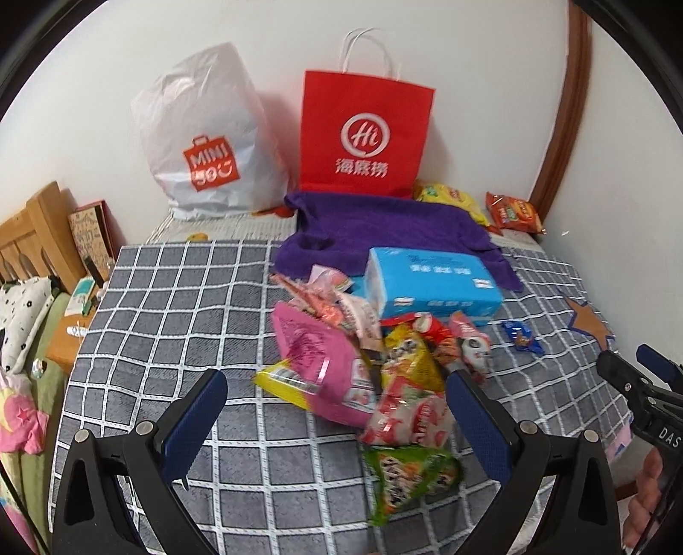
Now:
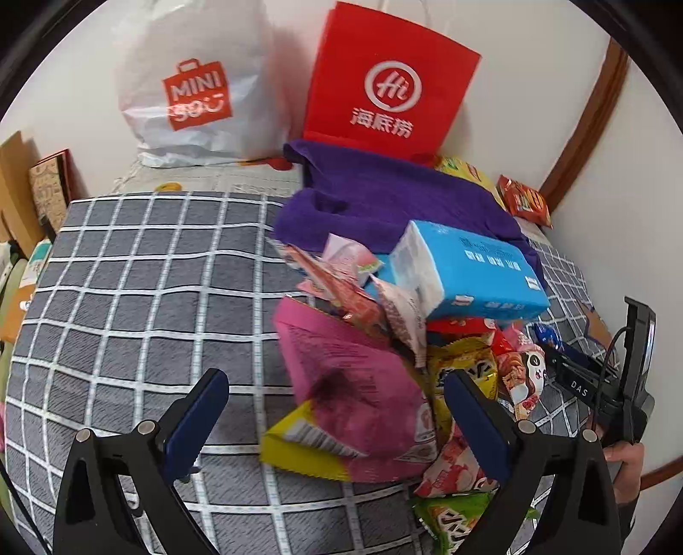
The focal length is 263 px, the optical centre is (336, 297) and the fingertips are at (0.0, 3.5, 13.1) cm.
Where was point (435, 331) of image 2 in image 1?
[386, 326]
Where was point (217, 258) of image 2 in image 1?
[235, 286]
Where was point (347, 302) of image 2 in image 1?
[320, 310]
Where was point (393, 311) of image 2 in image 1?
[348, 313]
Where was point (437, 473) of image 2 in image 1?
[377, 424]
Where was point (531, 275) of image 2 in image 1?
[483, 277]
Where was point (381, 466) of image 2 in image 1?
[332, 406]
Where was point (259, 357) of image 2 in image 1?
[261, 347]
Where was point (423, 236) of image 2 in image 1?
[378, 258]
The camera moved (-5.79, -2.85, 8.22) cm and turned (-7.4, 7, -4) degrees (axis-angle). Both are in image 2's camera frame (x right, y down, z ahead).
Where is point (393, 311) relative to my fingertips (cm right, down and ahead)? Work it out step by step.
In image 1: (348, 313)
Lens distortion: small
Corrected for the turn = (348, 313) rotated by (7.4, -7, 4) degrees = (316, 279)
Disparity in x = 316 - 393 = -77 px
Pixels from centre = 316 - 336 = -20 px
Depth = (focal length × move right - pixels from centre × move ahead) / disparity = (263 × (-5.79) - (-20) × 8.22) / (-77) = (-1522.77 - (-164.4)) / (-77) = -1358.37 / (-77) = 17.6 cm
Right of the camera = (x - centre x) × depth / focal length = (393 - 336) × 17.6 / 263 = 3.8 cm
Down from the camera = (y - centre y) × depth / focal length = (311 - 297) × 17.6 / 263 = 0.9 cm
Offset = (right, down, depth) - fingertips = (3.8, 0.9, 17.6) - (0.0, 3.5, 13.1) = (3.8, -2.6, 4.5) cm
Between the fingers? no
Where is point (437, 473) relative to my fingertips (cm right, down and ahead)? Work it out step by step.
In image 1: (377, 424)
Lens distortion: too large to triangulate
Depth ≈ 12.1 cm
Right of the camera ≈ 5.9 cm
Down from the camera ≈ 10.4 cm
Offset = (right, down, depth) - fingertips = (5.9, 10.4, 12.1) - (0.0, 3.5, 13.1) = (5.9, 6.9, -1.0) cm
Between the fingers? no
